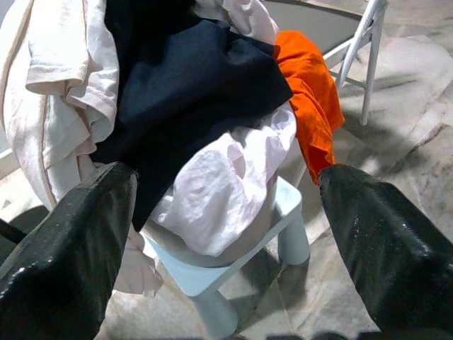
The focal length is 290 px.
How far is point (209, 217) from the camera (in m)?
0.23
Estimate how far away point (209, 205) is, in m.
0.23
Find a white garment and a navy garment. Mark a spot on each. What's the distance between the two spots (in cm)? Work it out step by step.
White garment: at (216, 196), depth ≈ 22.5 cm
Navy garment: at (197, 79), depth ≈ 23.4 cm
Gap in the image plane ≈ 9.6 cm
Depth gap = 23.4 − 22.5 = 0.9 cm
Distance = √(gap in the image plane² + depth gap²) = √(9.6² + 0.9²) = 9.6 cm
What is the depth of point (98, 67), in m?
0.22
